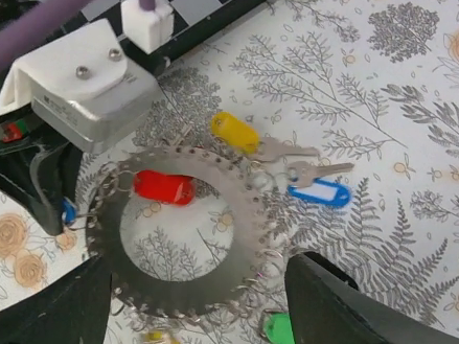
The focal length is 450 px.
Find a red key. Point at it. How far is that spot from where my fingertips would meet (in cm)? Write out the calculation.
Where the fingertips would meet: pixel (197, 264), depth: about 14.9 cm
Red key: pixel (166, 188), depth: about 35.1 cm
Ahead = object depth - fingertip depth = 35.1 - 14.9 = 20.2 cm
Right of the fingertips: about -2.5 cm
Down from the fingertips: about -3.4 cm
Straight-line distance = sqrt(ahead^2 + right^2 + down^2) = sqrt(20.2^2 + (-2.5)^2 + (-3.4)^2) = 20.6 cm
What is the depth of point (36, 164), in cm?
24.3
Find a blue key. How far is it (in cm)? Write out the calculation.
Position in the image: (326, 192)
Edge pixels: (289, 185), (350, 197)
Span in the image = sqrt((350 - 289)^2 + (197 - 185)^2) = 62 px
Real span: about 4.7 cm
Depth = focal length * real span / span in the image = 450 * 4.7 / 62 = 34.1 cm
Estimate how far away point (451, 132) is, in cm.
35.1
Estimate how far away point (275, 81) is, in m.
0.395
